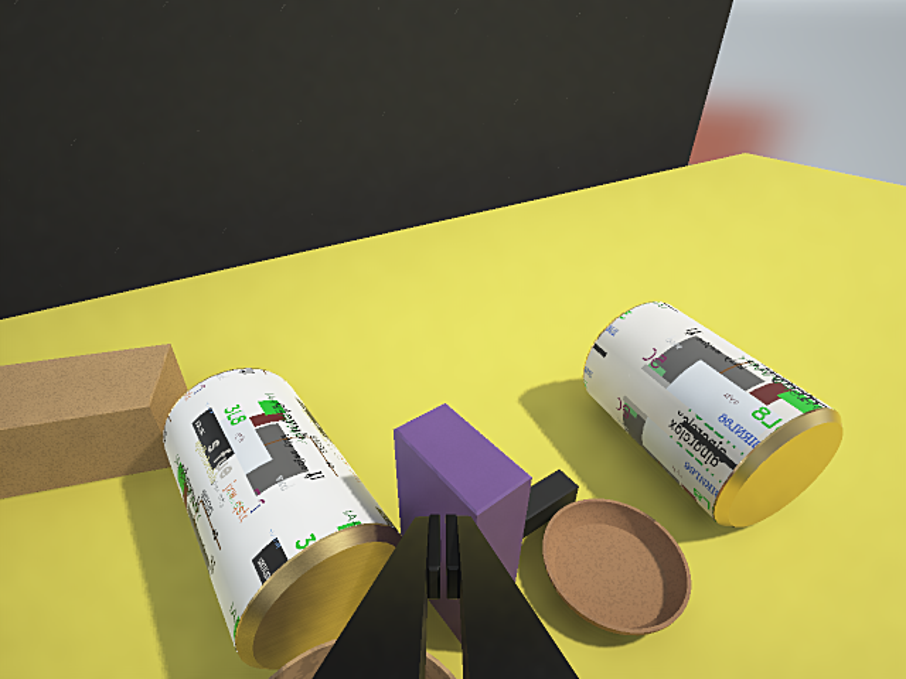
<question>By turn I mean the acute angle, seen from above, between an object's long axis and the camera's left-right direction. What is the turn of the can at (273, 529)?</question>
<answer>53°</answer>
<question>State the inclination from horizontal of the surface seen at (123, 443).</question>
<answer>90°</answer>
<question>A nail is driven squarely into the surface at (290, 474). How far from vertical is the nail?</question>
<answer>7°</answer>
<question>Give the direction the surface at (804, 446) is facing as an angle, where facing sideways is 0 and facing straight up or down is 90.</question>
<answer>0°</answer>
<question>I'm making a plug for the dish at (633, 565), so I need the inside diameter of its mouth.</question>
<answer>60 millimetres</answer>
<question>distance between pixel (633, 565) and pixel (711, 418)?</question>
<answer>77 millimetres</answer>
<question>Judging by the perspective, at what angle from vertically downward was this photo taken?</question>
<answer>56°</answer>
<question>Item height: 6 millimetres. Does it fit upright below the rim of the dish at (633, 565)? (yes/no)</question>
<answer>yes</answer>
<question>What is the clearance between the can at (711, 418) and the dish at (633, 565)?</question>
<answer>22 millimetres</answer>
